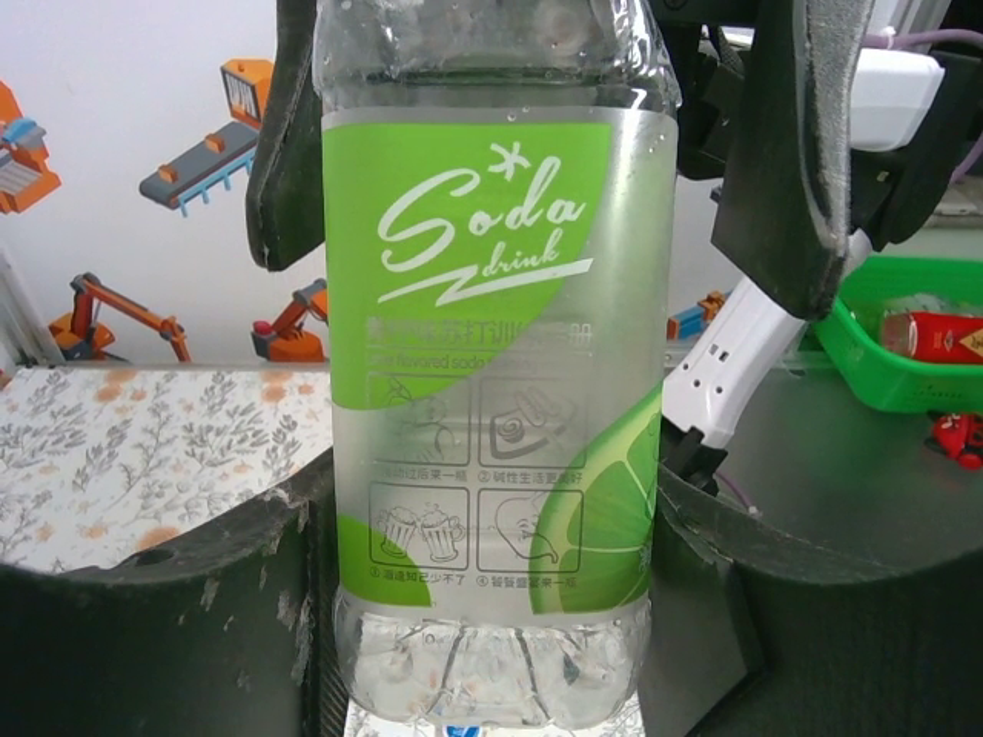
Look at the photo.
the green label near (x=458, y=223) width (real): 4 centimetres
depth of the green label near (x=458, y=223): 8 centimetres
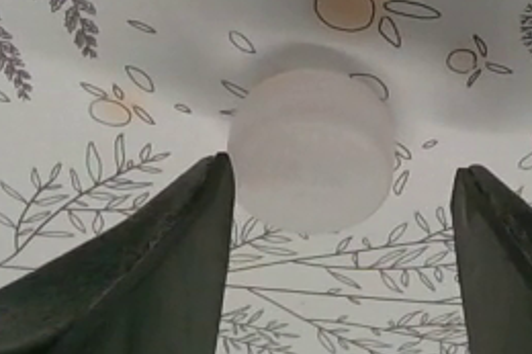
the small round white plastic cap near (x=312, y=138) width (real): 3 centimetres
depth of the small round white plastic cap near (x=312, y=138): 14 centimetres
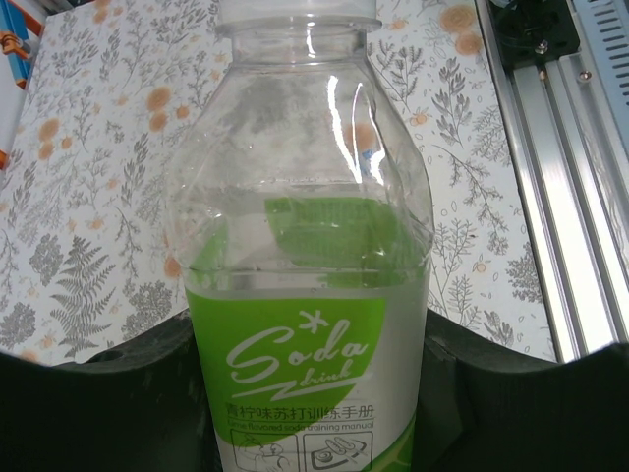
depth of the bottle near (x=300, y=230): 7 centimetres
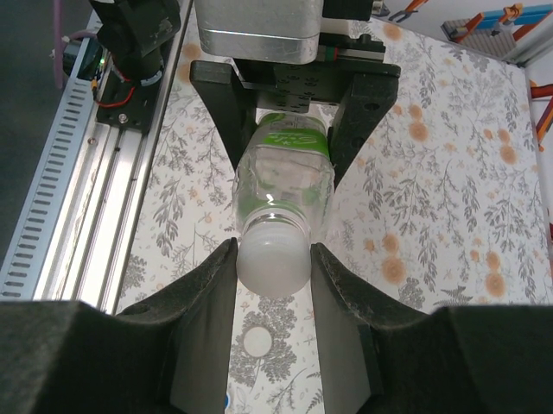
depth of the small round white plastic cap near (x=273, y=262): 14 centimetres
